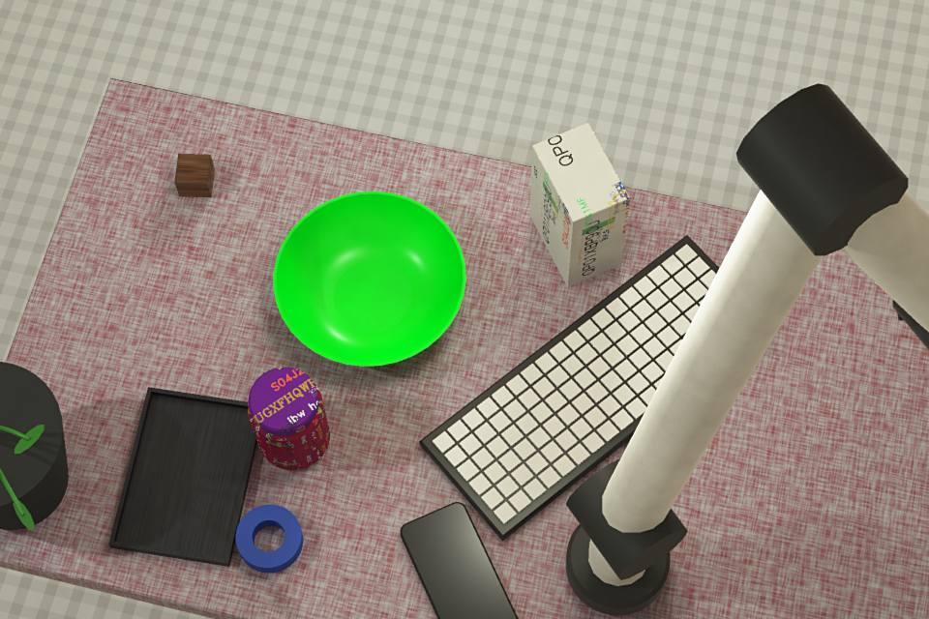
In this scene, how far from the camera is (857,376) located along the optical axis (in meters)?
1.910

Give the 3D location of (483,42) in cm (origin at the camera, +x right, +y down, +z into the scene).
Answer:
(2.8, -39.6, 279.1)

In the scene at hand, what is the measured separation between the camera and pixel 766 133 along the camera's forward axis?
1.197 meters

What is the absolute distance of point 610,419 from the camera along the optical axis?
1.881 metres

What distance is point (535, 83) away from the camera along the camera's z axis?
276.1 cm

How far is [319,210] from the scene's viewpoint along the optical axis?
1940 mm

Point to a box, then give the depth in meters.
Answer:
[578,204], 1.823 meters

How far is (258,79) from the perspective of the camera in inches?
109.11

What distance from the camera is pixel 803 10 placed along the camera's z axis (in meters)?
2.805

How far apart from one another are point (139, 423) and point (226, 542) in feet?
0.502

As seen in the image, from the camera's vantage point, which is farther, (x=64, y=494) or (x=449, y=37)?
(x=449, y=37)

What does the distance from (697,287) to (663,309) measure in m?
0.043

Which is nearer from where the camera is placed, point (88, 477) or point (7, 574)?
point (88, 477)

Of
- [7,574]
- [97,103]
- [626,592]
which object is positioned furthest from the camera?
[97,103]

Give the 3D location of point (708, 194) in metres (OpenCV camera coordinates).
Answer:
(0.348, -0.163, 2.683)

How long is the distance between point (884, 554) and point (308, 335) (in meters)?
0.610

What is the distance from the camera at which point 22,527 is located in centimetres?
185.2

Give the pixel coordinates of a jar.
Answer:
(288, 418)

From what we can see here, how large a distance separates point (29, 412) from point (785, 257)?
0.814 m
